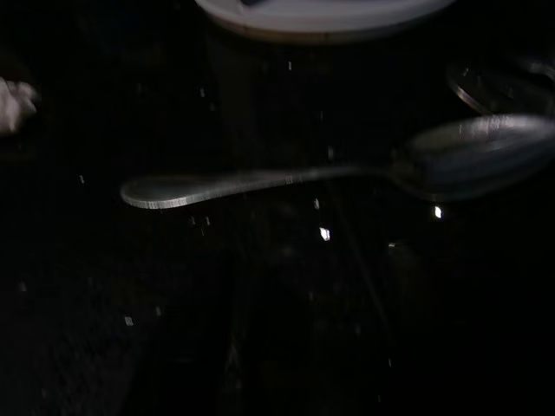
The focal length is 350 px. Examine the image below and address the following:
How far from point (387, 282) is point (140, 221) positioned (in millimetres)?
96

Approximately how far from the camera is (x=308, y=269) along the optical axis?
4.54 inches

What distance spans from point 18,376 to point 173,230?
0.214ft

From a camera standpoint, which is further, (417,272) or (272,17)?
(272,17)

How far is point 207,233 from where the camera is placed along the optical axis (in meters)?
0.129

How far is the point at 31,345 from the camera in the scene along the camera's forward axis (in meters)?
0.116

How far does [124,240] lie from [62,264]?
26 millimetres

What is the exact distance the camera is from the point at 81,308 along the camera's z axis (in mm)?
119

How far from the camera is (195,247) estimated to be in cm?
12.4

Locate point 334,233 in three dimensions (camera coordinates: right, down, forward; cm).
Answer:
(1.9, 1.0, 12.7)

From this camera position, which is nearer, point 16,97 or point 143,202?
point 143,202

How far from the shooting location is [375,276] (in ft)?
0.371

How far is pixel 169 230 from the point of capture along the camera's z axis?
0.134m

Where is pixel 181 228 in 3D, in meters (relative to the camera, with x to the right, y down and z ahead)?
(-0.037, 0.009, 0.134)

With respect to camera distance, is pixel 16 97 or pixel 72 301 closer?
pixel 72 301

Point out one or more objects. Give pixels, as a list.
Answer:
- spoon (348, 173)

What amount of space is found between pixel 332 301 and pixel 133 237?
0.080 meters

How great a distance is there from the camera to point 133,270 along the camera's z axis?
0.123 m
